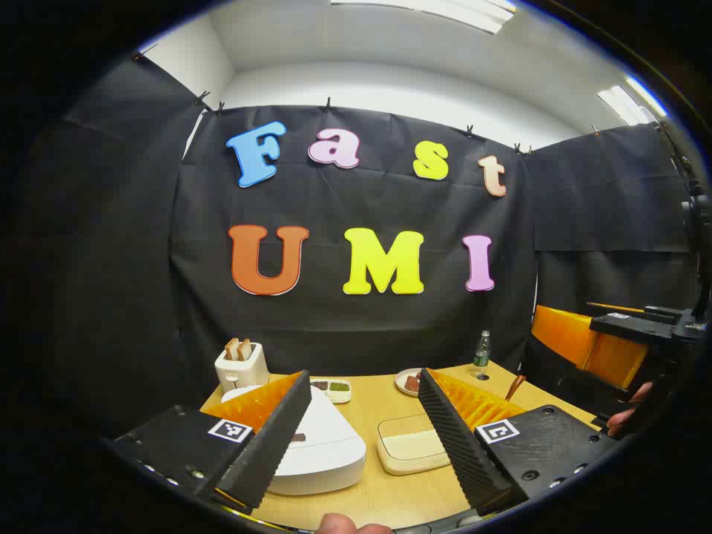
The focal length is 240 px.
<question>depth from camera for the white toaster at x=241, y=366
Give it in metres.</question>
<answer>0.521 metres.</answer>
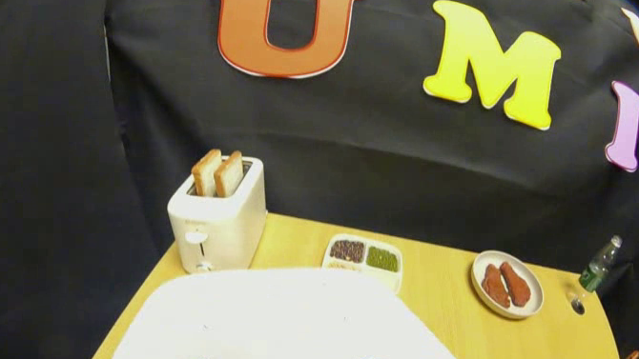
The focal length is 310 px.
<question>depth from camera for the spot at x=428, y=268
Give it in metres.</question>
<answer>0.555 metres.</answer>
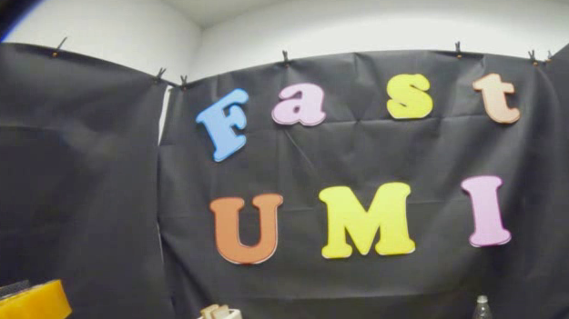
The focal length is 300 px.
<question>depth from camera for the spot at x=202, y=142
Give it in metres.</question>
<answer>1.333 metres.</answer>
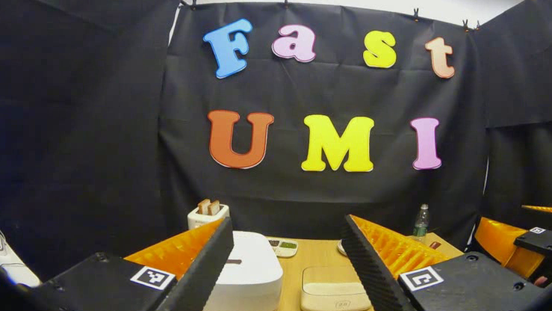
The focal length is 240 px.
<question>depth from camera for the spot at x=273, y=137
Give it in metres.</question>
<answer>1.074 metres.</answer>
